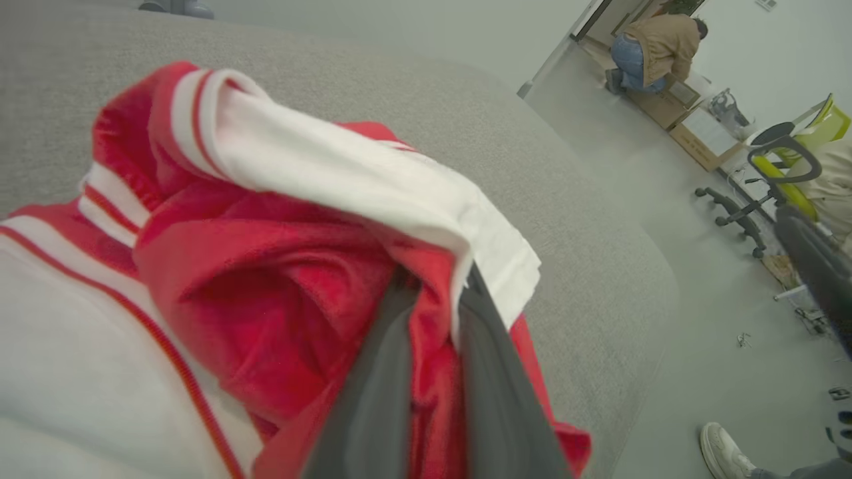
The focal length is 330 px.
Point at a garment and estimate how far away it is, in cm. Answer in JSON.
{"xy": [667, 34], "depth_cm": 229.4}
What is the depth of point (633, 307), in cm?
34.1
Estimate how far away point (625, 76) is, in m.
2.65
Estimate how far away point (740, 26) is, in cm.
254.2
